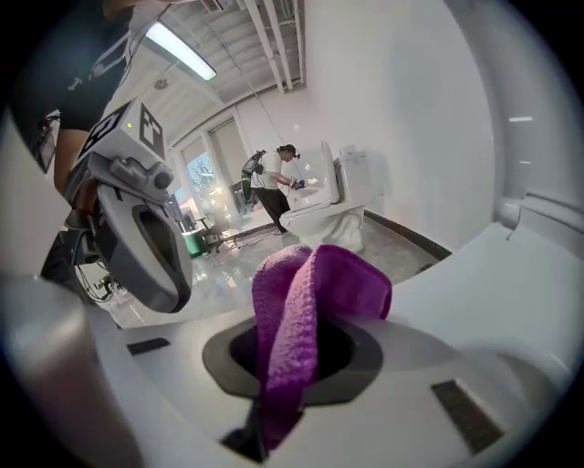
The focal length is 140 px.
How far back from the lens is the surface at column 207, row 304? 43.8 inches.
does the surface at column 226, row 135 exceed 50 inches in distance from the camera
True or false? True.
If I'm looking through this camera, how far away is the surface at column 372, row 150? 40.2 inches.
